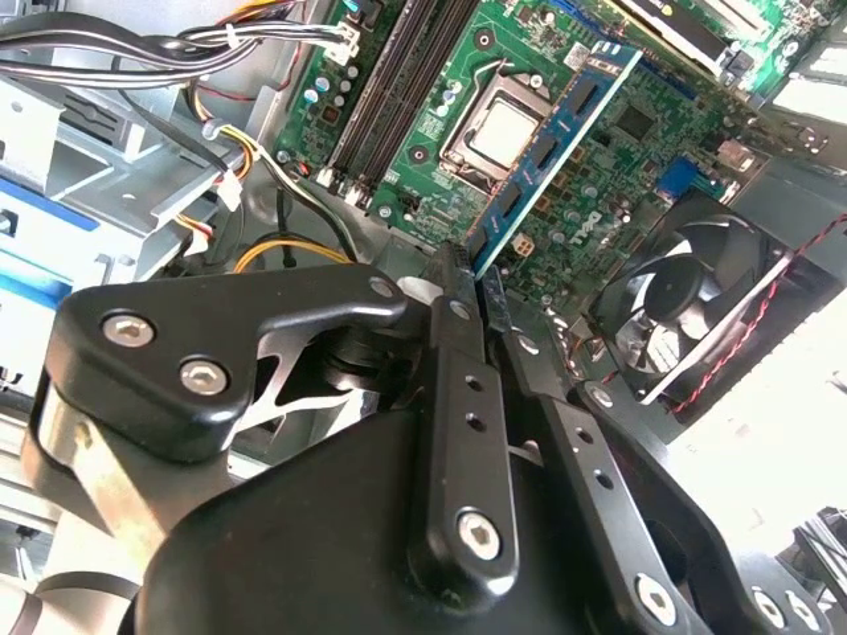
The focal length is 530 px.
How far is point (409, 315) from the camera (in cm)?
12.4
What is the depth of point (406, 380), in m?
0.118
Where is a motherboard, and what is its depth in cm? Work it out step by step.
Location: (421, 128)
Edges: (286, 156), (766, 156)
Span in pixels = 766 − 286 = 480 px
Actual span ≈ 28.1 cm
Depth = focal length × actual span ÷ span in pixels = 530 × 28.1 ÷ 480 = 31.0 cm
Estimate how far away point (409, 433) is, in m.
0.088
